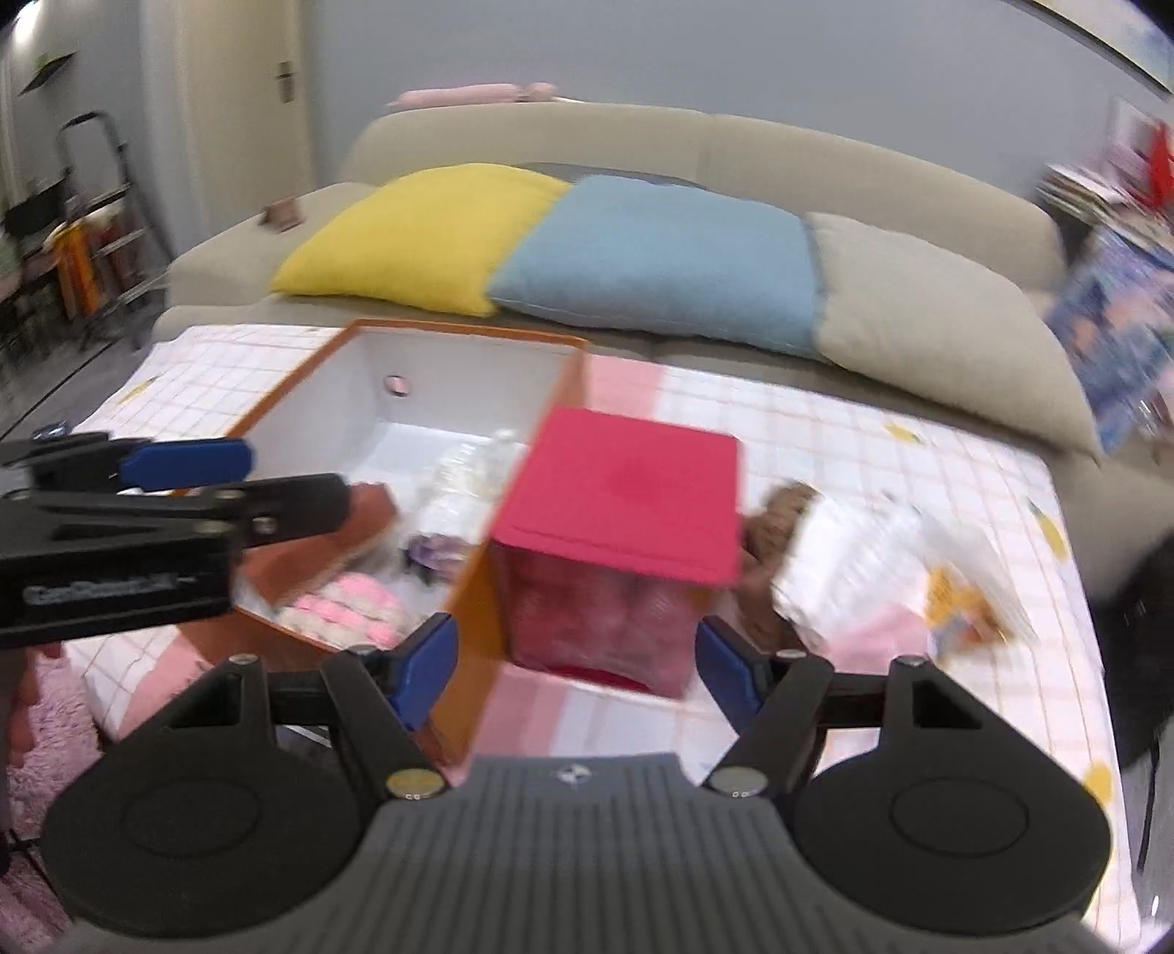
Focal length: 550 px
Question: The red lid — how wide is it in reality?
A. 16.5 cm B. 11.6 cm
Answer: B. 11.6 cm

Question: depth from camera for the red lid
A. 92.6 cm B. 51.2 cm C. 28.3 cm
Answer: C. 28.3 cm

